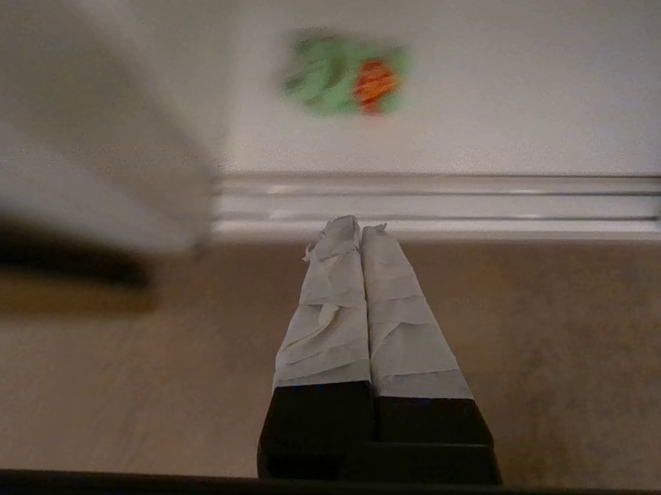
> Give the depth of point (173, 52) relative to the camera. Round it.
0.47 m
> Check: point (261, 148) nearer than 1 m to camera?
yes
